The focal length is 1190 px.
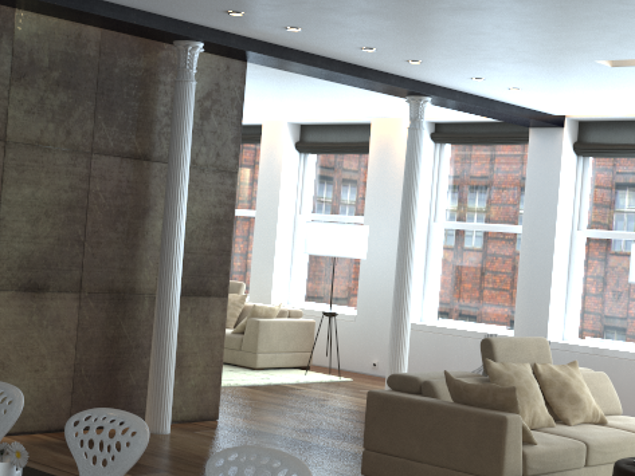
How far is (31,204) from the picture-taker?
8.01m

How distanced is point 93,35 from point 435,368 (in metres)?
6.61

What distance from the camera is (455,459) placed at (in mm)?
7173

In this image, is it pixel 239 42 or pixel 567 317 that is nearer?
pixel 239 42

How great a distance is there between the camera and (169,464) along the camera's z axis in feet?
24.8

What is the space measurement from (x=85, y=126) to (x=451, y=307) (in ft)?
21.4

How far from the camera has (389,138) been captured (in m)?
14.1

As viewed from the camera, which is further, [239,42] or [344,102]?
[344,102]

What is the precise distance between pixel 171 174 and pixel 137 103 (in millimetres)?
585

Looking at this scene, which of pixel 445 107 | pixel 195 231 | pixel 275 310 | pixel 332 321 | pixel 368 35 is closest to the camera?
pixel 368 35

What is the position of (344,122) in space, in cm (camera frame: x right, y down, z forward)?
(32, -142, 1474)

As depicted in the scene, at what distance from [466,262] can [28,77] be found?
6.99m

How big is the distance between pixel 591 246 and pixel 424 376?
5564 millimetres

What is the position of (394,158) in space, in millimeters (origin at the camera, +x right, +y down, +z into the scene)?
(878, -923, 14044)

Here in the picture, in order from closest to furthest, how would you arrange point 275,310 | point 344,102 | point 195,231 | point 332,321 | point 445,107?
1. point 195,231
2. point 445,107
3. point 344,102
4. point 275,310
5. point 332,321

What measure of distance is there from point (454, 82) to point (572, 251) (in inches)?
122

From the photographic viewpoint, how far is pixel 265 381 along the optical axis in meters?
12.3

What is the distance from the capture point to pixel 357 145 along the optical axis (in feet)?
48.1

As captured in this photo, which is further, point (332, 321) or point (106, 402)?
point (332, 321)

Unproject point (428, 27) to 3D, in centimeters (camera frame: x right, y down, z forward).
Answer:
(74, -142, 813)

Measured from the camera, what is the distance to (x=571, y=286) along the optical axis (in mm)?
12916

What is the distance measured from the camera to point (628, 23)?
24.9 feet

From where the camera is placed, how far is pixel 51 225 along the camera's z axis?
8.16m
